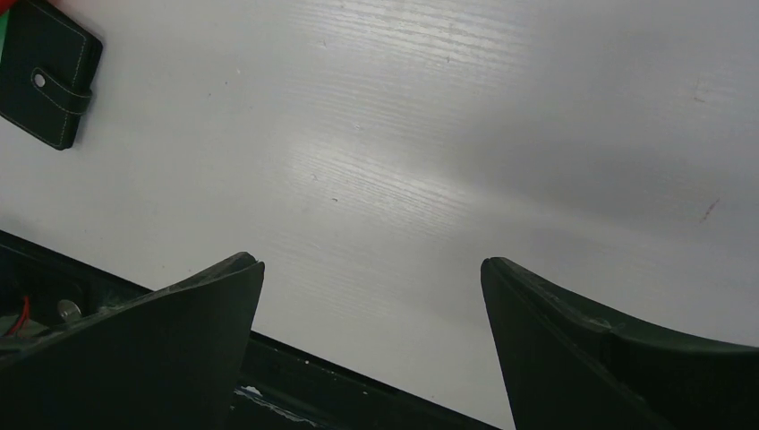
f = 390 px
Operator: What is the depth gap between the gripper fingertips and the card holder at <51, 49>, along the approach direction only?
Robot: 0.205 m.
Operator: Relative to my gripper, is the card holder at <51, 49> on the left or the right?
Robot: Left.
